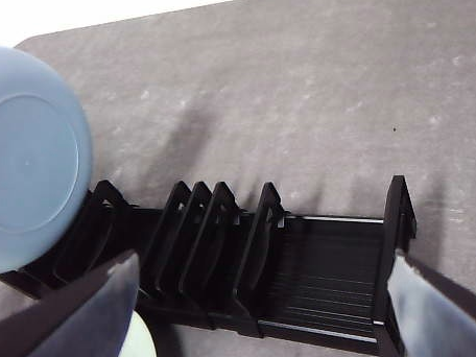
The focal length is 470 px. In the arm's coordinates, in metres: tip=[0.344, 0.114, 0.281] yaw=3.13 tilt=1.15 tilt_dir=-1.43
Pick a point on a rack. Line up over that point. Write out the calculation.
Rack: at (272, 271)
Spot straight below the gripper: below the image
Gap right in the image: about -0.075 m
Gap up in the image: about 0.153 m
Image right, in the arm's axes = (cos(yaw), sin(yaw)) = (cos(3.13), sin(3.13)) = (-1.000, 0.012)
Image up, in the arm's axes = (-sin(yaw), cos(yaw)) = (-0.012, -1.000)
Move = gap right * image right + gap up * image up = -0.075 * (-1.000, 0.012) + 0.153 * (-0.012, -1.000) = (0.073, -0.154) m
New position = tip + move = (0.344, 0.114) + (0.073, -0.154) = (0.417, -0.040) m
Length of the move = sqrt(0.073^2 + (-0.154)^2) = 0.170 m
Lined up already (within 0.02 m)? 0.170 >= 0.02, so no
